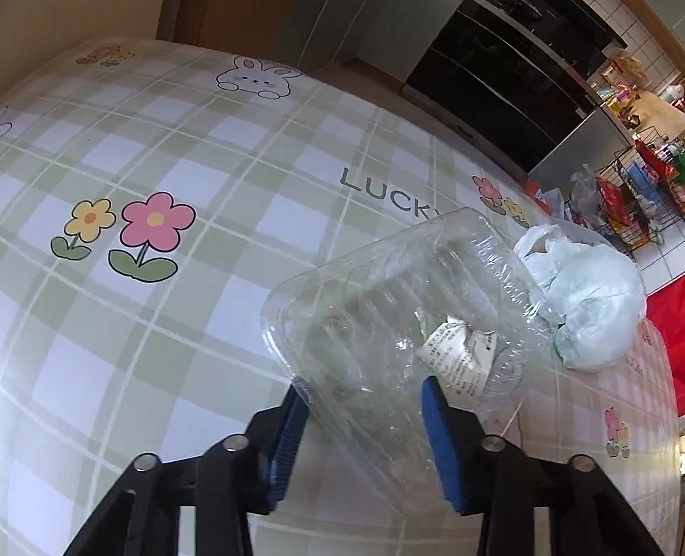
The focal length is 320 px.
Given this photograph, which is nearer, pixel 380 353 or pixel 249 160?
pixel 380 353

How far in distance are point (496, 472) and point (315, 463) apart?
0.255ft

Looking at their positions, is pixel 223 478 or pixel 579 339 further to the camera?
pixel 579 339

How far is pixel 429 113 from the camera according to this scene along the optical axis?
1.626 meters

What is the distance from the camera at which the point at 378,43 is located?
141.1 centimetres

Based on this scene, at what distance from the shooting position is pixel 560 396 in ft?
0.624

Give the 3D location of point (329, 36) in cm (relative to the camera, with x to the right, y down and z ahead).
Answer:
(-7.0, -99.9, 103.0)

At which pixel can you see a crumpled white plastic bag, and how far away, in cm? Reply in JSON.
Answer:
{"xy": [586, 299], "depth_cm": 17.0}

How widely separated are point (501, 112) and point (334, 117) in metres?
1.692

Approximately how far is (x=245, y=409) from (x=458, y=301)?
0.134 metres

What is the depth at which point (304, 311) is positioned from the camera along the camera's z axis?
147mm

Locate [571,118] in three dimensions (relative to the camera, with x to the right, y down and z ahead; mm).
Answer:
(1236, -922, 1248)

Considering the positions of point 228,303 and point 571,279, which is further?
point 571,279

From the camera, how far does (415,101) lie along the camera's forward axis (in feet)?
5.269

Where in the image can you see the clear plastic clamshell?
(401, 320)

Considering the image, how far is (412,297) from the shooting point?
0.563 ft

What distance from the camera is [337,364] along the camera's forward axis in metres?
0.139

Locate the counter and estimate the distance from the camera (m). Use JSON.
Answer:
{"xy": [158, 320], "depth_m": 0.118}

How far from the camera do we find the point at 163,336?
0.380ft

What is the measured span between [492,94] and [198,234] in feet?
5.994
